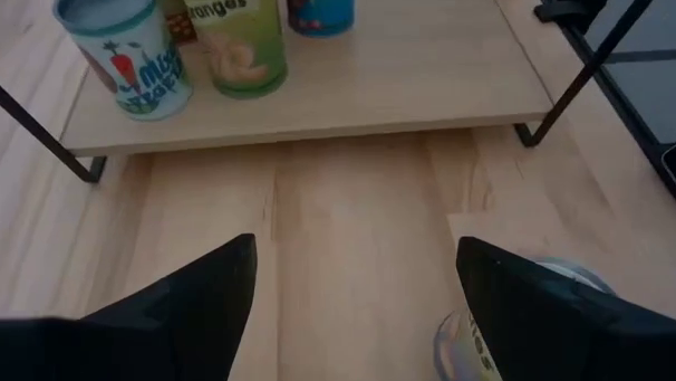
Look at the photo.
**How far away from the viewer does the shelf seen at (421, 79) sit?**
Its depth is about 0.320 meters.

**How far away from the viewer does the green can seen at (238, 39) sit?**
Its depth is about 0.258 meters.

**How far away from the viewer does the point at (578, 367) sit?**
Its depth is about 0.065 meters.

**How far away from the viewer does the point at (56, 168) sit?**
Its depth is about 0.322 meters.

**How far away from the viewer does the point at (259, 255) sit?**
Its depth is about 0.280 meters.

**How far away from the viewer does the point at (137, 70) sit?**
Its depth is about 0.253 meters.

